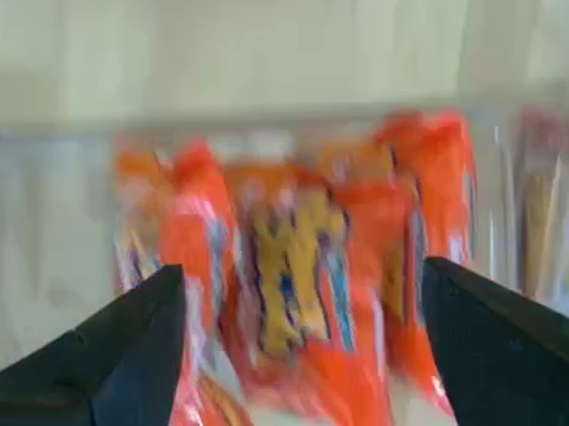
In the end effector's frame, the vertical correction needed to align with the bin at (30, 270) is 6.9 cm down.
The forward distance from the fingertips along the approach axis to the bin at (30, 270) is 14.5 cm.
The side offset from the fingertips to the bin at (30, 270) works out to 12.6 cm left.
